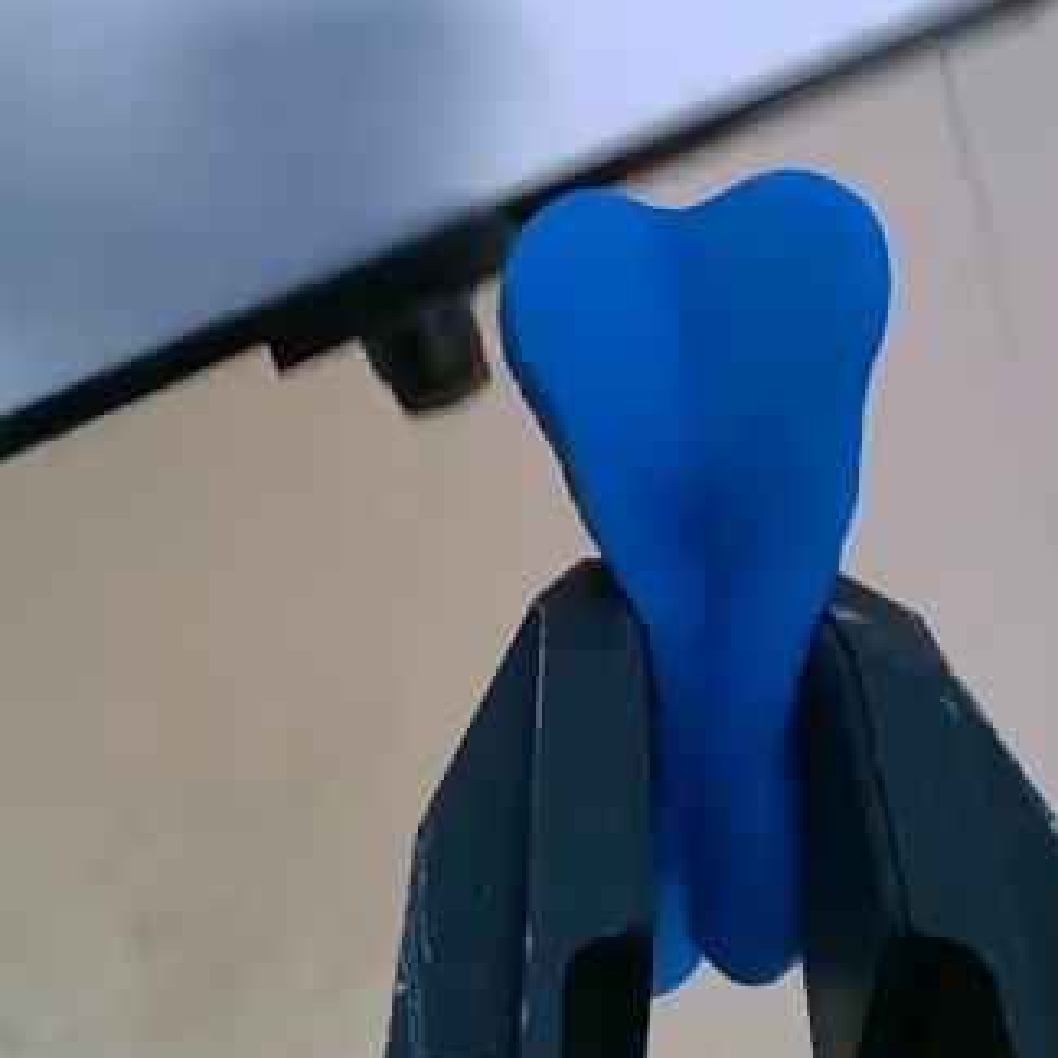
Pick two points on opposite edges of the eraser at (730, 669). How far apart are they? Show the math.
Real size ≈ 6.5 cm
Opposite edges: (688, 207), (759, 984)
Apparent size = √((759 − 688)² + (984 − 207)²) = 780 px
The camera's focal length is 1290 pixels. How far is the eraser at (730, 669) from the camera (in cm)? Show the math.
Distance from the camera = focal length × real size / apparent size = 1290 × 6.5 / 780 = 10.8 cm
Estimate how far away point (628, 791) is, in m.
0.09
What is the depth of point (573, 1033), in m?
0.07
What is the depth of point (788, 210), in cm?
10.4
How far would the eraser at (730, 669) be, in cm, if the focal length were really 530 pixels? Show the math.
Distance from the camera = focal length × real size / apparent size = 530 × 6.5 / 780 = 4.4 cm
